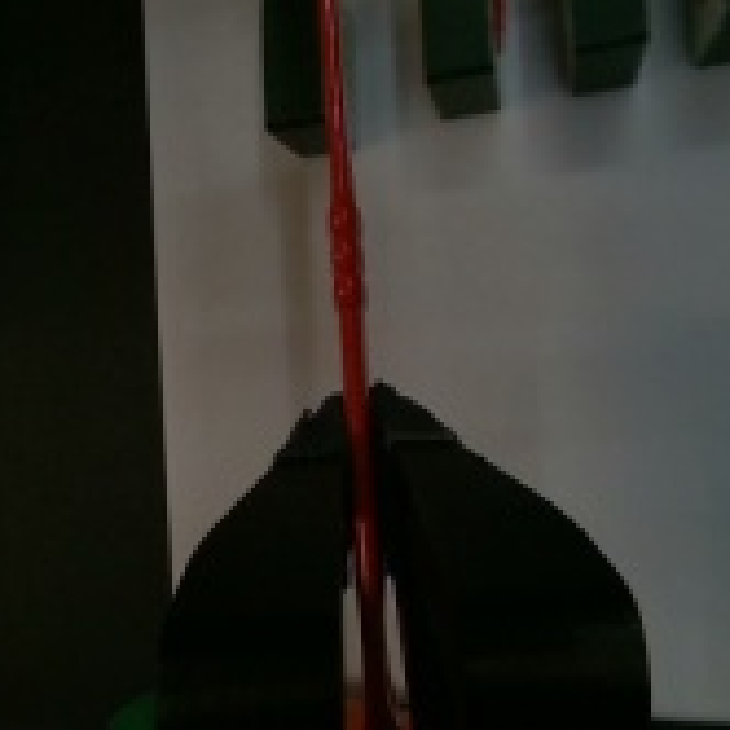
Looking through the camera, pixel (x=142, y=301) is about 254 millimeters away.
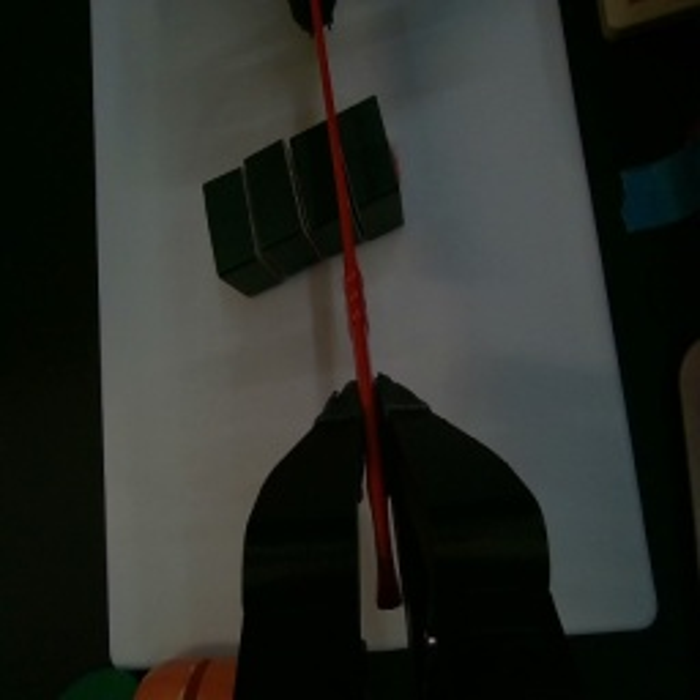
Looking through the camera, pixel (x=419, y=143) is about 215 millimeters away.
